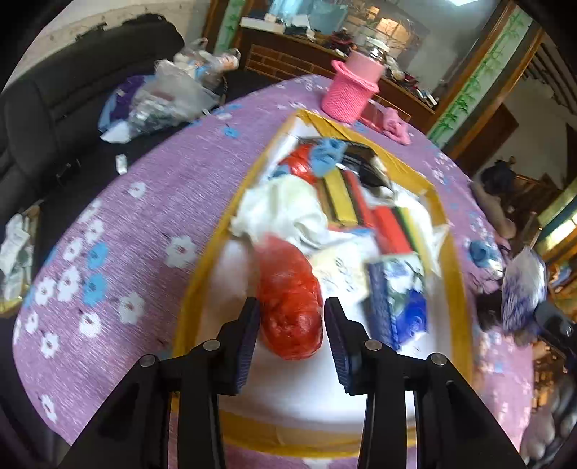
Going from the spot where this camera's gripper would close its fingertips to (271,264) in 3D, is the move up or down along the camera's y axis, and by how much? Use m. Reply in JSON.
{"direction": "up", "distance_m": 0.025}

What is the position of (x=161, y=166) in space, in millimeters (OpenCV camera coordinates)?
(-124, -76, 175)

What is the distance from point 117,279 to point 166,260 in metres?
0.040

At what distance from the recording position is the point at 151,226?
14.3 cm

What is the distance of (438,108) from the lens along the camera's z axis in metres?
0.852

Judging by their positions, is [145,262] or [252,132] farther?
[252,132]

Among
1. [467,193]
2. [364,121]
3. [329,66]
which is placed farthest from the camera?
[329,66]

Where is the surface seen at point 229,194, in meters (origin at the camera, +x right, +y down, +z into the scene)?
(-0.055, -0.045, 0.186)

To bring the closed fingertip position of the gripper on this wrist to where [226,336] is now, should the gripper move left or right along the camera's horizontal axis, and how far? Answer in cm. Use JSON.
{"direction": "left", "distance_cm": 2.8}

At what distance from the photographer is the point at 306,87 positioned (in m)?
0.423

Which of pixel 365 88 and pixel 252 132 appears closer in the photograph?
pixel 252 132

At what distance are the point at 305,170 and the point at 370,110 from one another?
0.399 metres

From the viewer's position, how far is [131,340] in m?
0.103

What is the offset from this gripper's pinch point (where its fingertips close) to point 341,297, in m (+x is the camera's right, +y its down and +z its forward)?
(0.036, 0.001, 0.023)

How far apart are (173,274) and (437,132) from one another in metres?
1.567

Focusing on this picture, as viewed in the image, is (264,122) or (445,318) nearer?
(445,318)

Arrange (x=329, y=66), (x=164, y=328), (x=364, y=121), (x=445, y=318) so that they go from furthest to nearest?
1. (x=329, y=66)
2. (x=364, y=121)
3. (x=445, y=318)
4. (x=164, y=328)

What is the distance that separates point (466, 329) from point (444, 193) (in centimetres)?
35.0

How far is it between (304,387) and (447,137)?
1.584 m

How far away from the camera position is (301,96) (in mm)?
378

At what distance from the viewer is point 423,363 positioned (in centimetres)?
6.9

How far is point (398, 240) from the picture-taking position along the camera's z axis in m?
0.205

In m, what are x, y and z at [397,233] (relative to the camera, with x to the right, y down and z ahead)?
(0.109, -0.014, 0.210)

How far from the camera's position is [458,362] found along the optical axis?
0.478 feet

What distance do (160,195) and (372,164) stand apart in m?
0.224

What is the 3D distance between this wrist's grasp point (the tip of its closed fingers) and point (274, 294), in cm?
1.8

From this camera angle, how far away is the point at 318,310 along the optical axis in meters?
0.117
